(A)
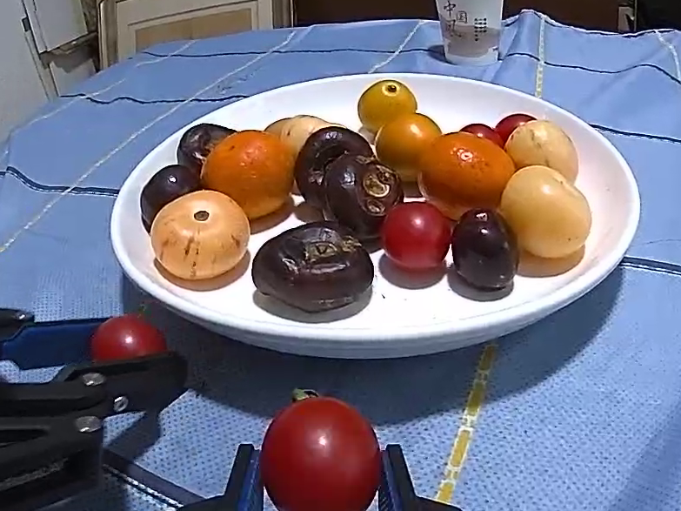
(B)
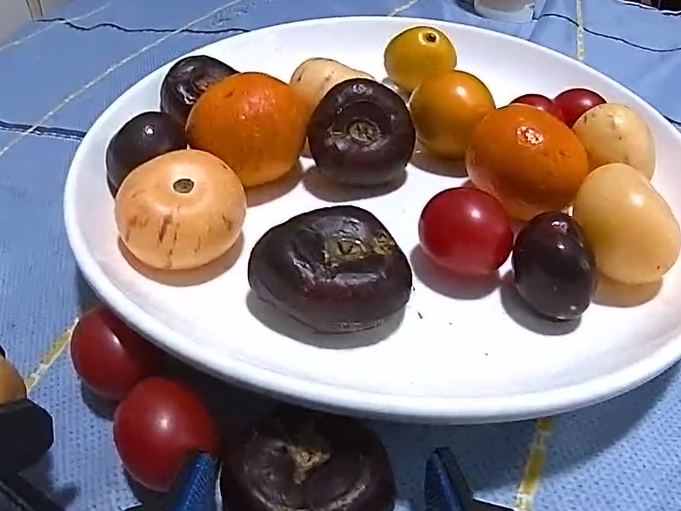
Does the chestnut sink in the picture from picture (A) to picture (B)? no
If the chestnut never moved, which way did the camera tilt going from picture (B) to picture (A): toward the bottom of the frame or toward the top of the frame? toward the top of the frame
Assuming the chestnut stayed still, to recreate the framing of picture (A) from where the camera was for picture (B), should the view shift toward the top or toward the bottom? toward the top
